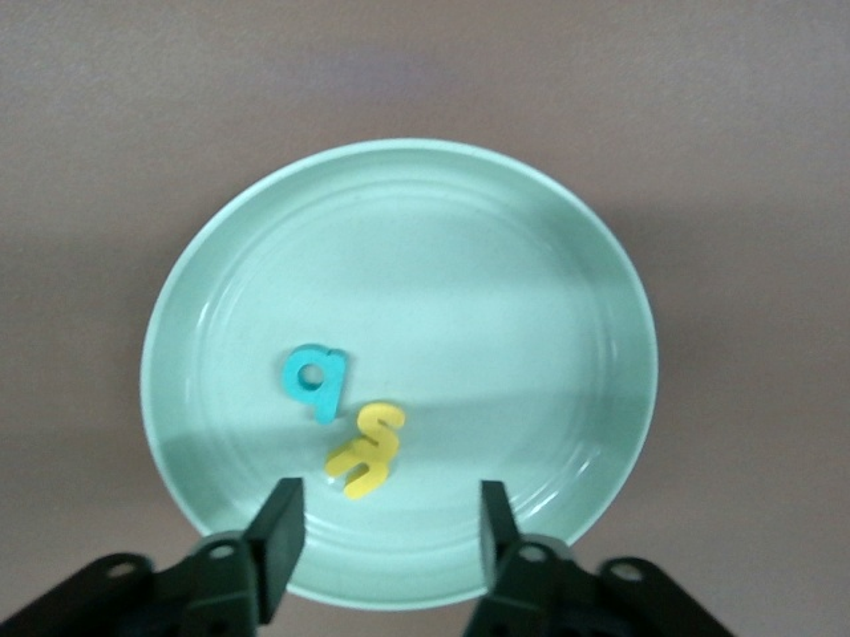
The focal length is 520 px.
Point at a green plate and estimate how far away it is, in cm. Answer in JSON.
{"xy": [485, 308], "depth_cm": 21.3}
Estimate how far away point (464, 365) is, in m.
0.220
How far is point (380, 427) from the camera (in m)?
0.219
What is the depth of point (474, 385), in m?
0.223
